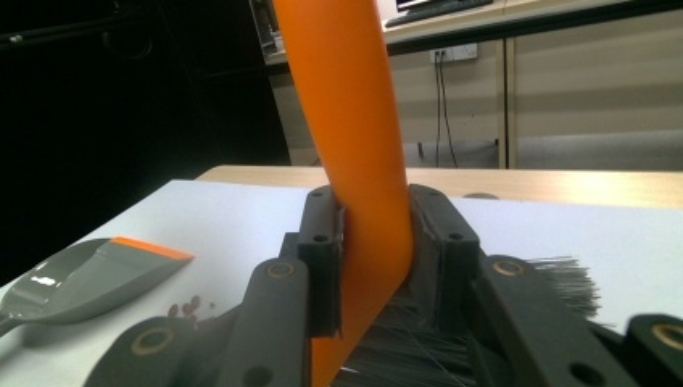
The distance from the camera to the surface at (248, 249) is 0.40 m.
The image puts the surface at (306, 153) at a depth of 1.52 m.
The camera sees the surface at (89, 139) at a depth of 1.26 m.
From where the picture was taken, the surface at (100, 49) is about 1.29 m away.
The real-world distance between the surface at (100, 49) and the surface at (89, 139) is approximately 0.34 m.
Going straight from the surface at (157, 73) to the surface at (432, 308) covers 1.69 m.
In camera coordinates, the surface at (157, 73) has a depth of 1.47 m.
